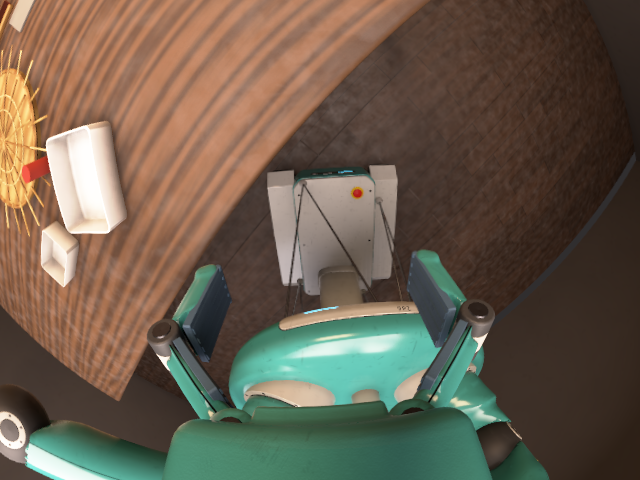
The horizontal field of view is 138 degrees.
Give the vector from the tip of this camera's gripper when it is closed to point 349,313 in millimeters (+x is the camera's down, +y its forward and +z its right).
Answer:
(92, 257, 46)

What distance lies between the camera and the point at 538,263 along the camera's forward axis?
1416 millimetres

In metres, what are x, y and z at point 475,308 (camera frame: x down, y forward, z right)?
(0.026, 0.087, 0.059)

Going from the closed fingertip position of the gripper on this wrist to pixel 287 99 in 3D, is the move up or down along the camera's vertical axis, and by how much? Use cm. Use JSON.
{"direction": "up", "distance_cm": 20.9}

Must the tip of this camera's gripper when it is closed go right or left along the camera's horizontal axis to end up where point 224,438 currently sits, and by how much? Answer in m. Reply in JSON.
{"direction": "left", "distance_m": 0.019}

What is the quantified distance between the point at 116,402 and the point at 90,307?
6.766 feet

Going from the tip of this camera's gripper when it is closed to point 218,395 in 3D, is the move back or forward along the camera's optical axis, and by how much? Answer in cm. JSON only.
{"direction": "back", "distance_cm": 6.6}

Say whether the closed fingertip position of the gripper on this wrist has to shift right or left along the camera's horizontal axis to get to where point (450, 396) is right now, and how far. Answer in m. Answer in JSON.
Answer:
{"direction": "right", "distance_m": 0.043}

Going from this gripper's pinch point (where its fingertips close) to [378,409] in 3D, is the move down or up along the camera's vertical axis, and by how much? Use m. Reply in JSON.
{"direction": "down", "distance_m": 0.020}

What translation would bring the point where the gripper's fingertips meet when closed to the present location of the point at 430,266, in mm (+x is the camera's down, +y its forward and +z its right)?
(-7, -21, 52)

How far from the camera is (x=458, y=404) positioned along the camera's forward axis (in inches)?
12.74

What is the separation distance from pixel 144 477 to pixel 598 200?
2551 mm

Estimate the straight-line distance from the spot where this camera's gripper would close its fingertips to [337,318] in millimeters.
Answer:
271

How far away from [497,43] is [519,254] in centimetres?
124.1

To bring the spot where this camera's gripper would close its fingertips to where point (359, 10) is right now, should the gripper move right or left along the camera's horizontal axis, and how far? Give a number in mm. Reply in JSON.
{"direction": "right", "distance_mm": 55}

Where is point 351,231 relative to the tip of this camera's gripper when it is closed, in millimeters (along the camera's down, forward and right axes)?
(-52, 876, 122)

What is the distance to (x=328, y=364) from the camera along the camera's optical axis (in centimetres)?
37.0

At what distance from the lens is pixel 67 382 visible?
131.3cm

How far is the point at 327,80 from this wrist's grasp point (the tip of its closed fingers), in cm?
29.3

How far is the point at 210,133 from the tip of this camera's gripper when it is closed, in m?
0.31
